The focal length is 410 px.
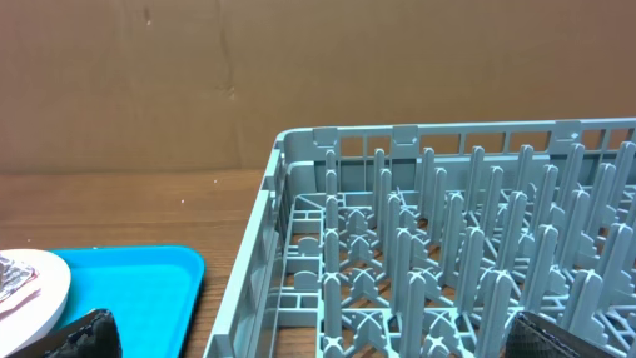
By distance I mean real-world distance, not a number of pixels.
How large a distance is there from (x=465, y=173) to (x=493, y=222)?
0.086 metres

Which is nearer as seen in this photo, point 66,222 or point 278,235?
point 278,235

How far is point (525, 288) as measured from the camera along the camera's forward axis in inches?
12.54

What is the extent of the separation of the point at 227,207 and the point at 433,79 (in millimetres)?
337

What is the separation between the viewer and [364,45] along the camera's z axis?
560 millimetres

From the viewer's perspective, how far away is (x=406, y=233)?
301 mm

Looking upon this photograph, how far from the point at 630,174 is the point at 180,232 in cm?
54.0

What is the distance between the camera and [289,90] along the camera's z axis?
23.26 inches

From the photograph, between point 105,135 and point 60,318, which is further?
point 105,135

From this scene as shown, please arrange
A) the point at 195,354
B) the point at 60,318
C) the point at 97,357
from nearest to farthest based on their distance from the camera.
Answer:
1. the point at 97,357
2. the point at 195,354
3. the point at 60,318

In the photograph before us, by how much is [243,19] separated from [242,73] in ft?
0.238

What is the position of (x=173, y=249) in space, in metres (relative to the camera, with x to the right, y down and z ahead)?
(-0.151, 0.074, 0.419)

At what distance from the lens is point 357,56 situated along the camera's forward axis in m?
0.567

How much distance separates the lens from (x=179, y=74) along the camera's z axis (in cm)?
58.5

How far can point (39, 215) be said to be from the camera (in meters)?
0.532

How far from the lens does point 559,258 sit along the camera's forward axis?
14.68 inches

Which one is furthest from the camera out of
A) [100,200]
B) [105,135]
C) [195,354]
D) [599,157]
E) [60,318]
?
[105,135]

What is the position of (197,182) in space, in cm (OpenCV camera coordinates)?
(-18.3, 0.5, 61.1)

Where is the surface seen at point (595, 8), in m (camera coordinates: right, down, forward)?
(0.360, -0.222, 0.532)

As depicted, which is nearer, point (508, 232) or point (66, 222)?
point (508, 232)

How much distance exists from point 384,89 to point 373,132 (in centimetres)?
12.3

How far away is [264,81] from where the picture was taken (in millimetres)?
587

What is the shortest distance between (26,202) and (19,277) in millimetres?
267
